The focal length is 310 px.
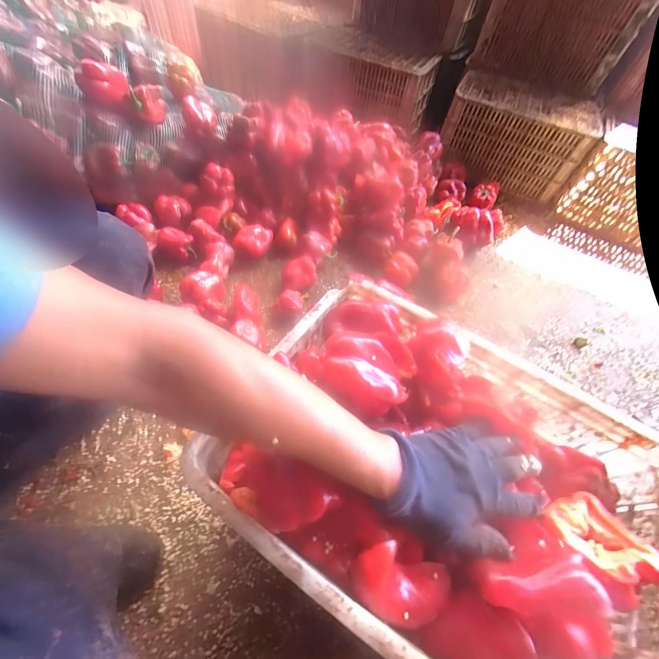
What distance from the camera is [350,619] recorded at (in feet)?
0.85

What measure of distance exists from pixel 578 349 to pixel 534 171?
2.560 ft

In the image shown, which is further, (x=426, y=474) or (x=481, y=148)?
(x=481, y=148)

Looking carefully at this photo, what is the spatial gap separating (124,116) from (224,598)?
1.41 metres

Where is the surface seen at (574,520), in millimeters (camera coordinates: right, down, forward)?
(286, 223, 357)

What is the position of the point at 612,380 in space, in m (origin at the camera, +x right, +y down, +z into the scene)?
(0.702, 0.127, 0.759)

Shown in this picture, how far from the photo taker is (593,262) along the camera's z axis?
1065mm

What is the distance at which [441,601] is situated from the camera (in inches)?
11.01

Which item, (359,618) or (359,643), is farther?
(359,643)

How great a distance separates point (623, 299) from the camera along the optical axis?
0.95 m

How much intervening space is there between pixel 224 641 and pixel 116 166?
4.015 ft

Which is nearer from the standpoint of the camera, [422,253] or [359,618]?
[359,618]

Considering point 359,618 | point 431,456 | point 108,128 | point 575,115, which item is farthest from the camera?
point 575,115

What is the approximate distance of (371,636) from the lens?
0.25 m

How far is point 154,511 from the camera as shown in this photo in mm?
518

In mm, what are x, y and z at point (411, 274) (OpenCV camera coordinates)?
(228, -152, 846)

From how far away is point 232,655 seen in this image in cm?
43.1

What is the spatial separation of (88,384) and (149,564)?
439mm

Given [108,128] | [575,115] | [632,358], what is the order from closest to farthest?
[632,358] → [108,128] → [575,115]

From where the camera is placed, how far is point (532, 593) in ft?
0.85

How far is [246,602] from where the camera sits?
464 mm

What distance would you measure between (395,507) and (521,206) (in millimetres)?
1381

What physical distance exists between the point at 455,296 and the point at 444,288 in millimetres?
35
